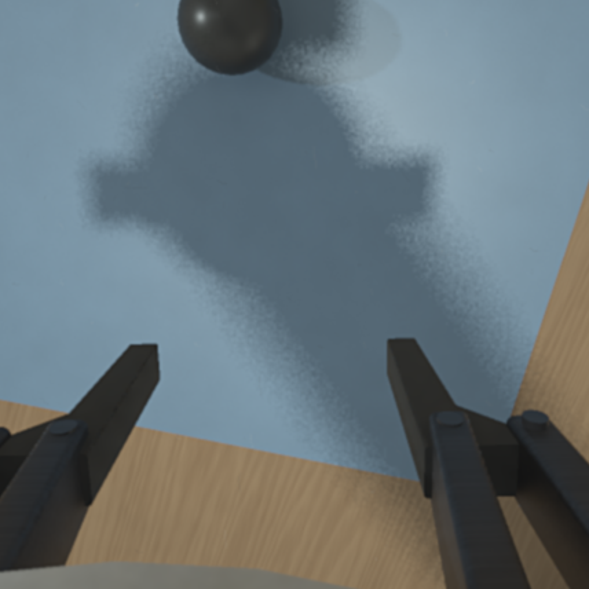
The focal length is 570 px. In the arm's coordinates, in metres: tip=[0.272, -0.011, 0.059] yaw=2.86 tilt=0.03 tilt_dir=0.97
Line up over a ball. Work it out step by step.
Ball: at (230, 19)
Where the gripper would land: (291, 234)
Offset right in the image ≈ -0.019 m
Offset up in the image ≈ 0.093 m
Image right, in the arm's axes = (cos(yaw), sin(yaw)) = (cos(2.86), sin(2.86)) = (-0.961, 0.278)
Image up, in the arm's axes = (-sin(yaw), cos(yaw)) = (-0.278, -0.961)
Move = offset right * image right + offset up * image up = -0.019 * (-0.961, 0.278) + 0.093 * (-0.278, -0.961) = (-0.008, -0.095) m
New position = tip + move = (0.272, -0.011) + (-0.008, -0.095) = (0.264, -0.106) m
Length of the move = sqrt((-0.008)^2 + (-0.095)^2) = 0.095 m
Lined up before the move (within 0.02 m)? 0.095 >= 0.02, so no
